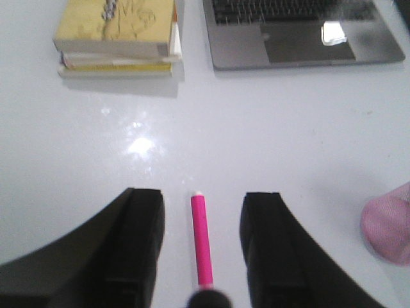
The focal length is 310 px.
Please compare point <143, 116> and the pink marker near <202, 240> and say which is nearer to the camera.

the pink marker near <202, 240>

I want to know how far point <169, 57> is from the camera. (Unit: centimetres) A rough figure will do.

around 44 centimetres

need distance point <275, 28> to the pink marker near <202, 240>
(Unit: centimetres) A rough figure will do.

around 35 centimetres

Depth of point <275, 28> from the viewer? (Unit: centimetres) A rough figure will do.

around 50 centimetres

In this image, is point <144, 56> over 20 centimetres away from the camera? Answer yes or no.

yes

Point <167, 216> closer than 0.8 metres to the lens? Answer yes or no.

yes

